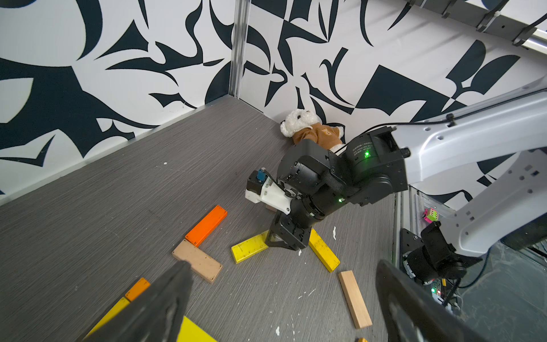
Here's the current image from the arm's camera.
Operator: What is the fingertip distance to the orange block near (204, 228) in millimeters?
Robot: 341
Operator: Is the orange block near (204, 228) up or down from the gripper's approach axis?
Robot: down
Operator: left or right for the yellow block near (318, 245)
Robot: right
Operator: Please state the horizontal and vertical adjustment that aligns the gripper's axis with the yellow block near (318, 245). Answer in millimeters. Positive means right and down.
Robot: 91, 264
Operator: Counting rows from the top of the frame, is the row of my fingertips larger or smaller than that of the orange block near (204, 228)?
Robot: larger
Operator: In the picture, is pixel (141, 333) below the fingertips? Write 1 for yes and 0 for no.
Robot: 1
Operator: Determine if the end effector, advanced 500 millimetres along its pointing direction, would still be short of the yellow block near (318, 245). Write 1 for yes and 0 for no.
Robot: 0
